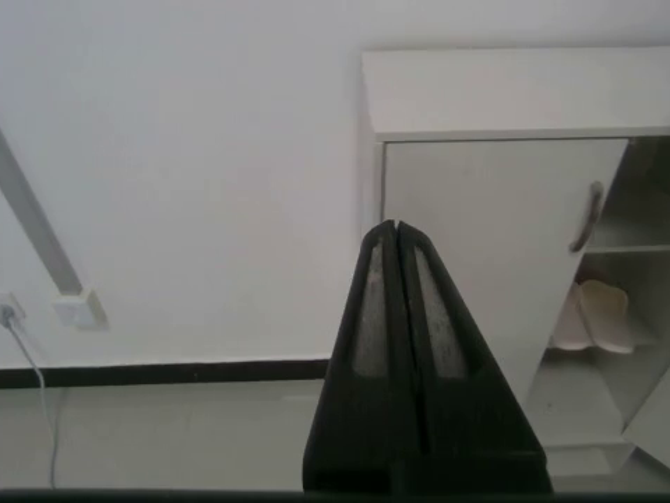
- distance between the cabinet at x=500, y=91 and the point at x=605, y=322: 37.5 centimetres
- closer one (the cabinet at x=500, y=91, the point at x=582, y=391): the cabinet at x=500, y=91
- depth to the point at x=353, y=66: 51.2 centimetres
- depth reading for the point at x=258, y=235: 65.6 centimetres
